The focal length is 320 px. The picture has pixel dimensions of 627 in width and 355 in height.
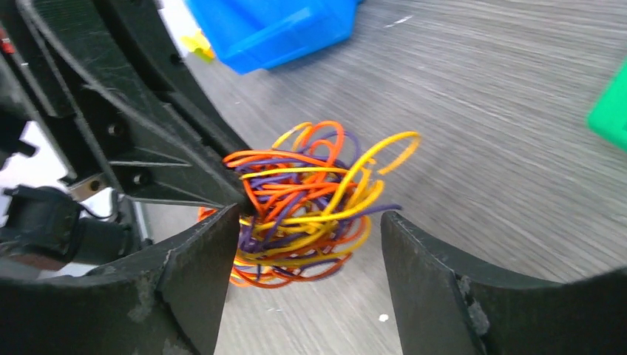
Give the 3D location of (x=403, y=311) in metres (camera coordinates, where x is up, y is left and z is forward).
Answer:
(-0.046, -0.030, 0.110)

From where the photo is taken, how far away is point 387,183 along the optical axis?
0.233m

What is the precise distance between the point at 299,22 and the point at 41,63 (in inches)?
7.76

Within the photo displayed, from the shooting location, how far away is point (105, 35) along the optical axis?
0.452ft

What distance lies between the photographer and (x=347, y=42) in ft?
1.033

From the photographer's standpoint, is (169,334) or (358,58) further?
(358,58)

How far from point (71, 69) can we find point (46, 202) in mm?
328

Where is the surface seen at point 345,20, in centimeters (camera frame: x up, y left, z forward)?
(14.5, -2.8, 29.2)

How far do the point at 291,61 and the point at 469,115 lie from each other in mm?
222

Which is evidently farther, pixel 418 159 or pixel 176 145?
pixel 418 159

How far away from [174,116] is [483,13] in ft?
0.735

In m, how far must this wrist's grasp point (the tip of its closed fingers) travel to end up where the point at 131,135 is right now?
0.100

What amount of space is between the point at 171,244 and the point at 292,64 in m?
0.306

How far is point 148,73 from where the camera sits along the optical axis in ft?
0.503

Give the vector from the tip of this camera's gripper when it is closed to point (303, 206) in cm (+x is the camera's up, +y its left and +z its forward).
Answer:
(0.4, 0.2, -0.7)

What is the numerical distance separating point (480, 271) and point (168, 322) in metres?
0.076

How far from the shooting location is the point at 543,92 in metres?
0.187

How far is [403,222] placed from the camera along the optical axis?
12.1 centimetres

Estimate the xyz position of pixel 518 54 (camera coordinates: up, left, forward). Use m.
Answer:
(0.080, -0.131, 0.204)

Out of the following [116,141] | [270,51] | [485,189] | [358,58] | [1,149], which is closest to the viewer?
[116,141]

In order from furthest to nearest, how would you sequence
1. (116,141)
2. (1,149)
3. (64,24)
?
1. (1,149)
2. (116,141)
3. (64,24)

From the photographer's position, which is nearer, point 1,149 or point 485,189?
point 485,189

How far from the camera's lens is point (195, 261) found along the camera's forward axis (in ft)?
0.306

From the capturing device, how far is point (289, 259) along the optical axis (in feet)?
0.468

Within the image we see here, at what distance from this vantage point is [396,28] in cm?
28.0

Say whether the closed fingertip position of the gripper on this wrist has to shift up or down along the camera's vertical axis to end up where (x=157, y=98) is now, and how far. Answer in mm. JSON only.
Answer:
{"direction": "up", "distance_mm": 54}

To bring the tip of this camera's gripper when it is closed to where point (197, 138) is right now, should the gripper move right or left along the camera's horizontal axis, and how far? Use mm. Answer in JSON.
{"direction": "left", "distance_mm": 52}
